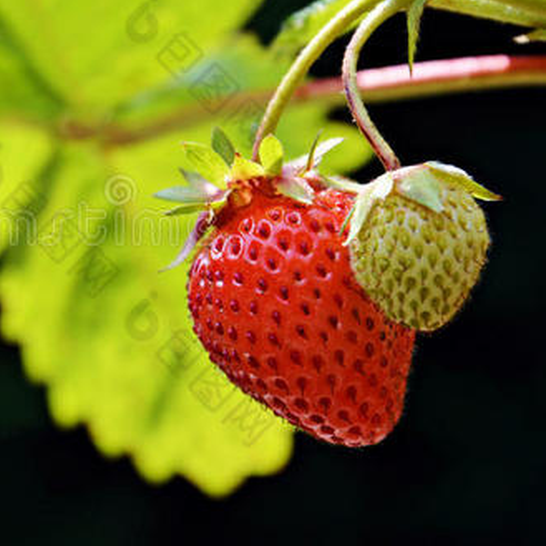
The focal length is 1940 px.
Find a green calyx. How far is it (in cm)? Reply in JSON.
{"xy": [244, 170], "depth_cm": 16.2}
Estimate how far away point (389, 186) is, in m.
0.149
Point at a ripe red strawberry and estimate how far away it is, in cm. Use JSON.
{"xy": [297, 316], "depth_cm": 16.3}
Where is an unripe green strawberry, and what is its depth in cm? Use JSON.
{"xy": [419, 243], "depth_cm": 14.9}
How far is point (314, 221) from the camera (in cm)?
16.2
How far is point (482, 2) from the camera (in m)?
0.144
